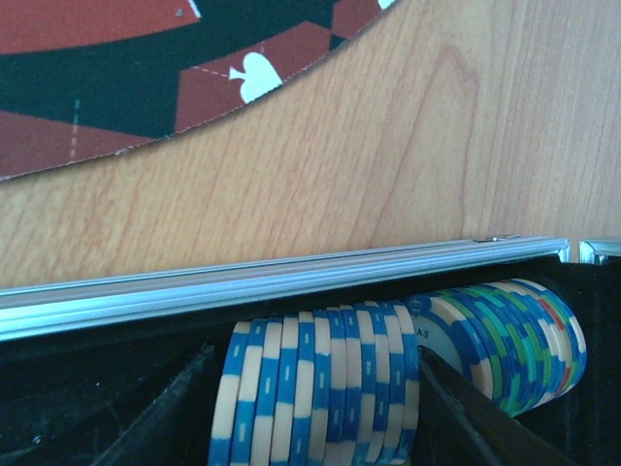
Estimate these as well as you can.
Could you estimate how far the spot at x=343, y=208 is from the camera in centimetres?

12.2 centimetres

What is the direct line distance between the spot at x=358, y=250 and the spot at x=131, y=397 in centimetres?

7.4 centimetres

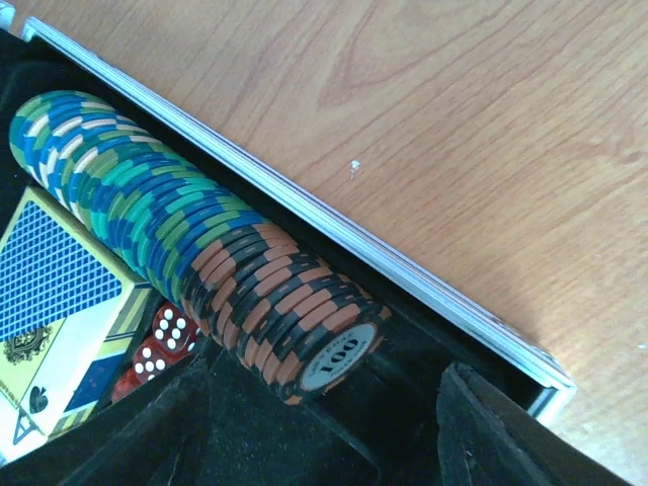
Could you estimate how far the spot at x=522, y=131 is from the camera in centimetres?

12.1 centimetres

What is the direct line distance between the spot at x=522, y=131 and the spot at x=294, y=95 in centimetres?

7.8 centimetres

